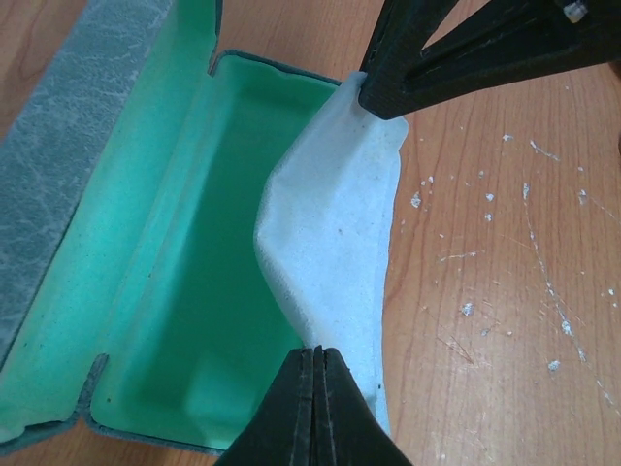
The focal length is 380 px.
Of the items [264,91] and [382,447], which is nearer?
[382,447]

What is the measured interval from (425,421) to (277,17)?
8.51 inches

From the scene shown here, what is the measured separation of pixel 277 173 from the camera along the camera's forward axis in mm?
127

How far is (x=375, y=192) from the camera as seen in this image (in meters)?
0.155

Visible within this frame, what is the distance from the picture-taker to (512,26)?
0.113 meters

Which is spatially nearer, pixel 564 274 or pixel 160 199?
pixel 160 199

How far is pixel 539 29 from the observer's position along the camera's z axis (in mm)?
108

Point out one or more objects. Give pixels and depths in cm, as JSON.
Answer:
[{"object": "open case", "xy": [175, 243], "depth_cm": 15.0}]

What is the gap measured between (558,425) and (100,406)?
17.8cm

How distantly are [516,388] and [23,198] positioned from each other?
0.184 metres

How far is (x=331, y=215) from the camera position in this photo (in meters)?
0.142

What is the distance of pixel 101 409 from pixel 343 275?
0.292ft

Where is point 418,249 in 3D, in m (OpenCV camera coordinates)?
(0.052, 0.007, 0.177)

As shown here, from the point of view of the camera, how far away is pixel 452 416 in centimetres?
15.1

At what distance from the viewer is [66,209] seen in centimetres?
6.9

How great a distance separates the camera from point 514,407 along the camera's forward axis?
15.8 centimetres

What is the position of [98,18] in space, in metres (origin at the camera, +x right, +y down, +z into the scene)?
(-0.046, -0.048, 0.083)

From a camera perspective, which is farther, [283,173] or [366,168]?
[366,168]
